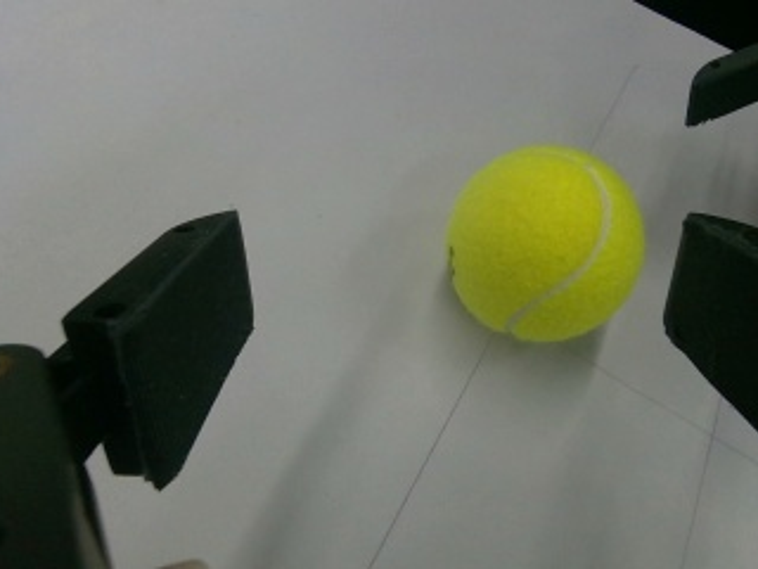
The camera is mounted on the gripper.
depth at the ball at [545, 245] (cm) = 15
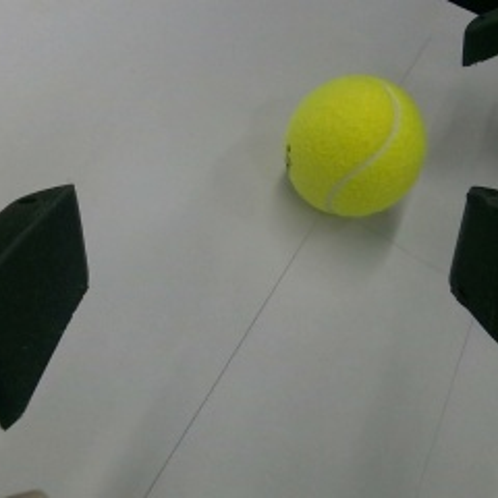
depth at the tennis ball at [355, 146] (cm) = 19
